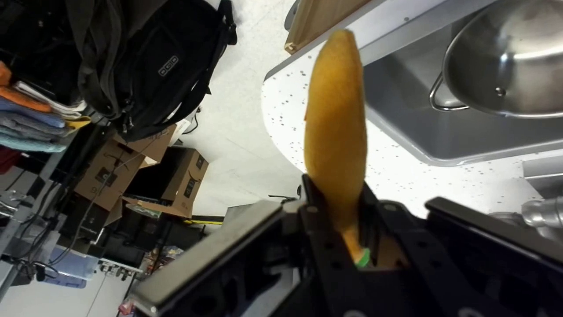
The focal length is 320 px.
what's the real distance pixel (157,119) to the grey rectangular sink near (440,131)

75.4 centimeters

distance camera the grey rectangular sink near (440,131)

34.4 centimeters

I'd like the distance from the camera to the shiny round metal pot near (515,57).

25.3 centimeters

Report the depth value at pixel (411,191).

43.2 centimeters

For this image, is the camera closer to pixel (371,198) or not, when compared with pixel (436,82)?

Yes

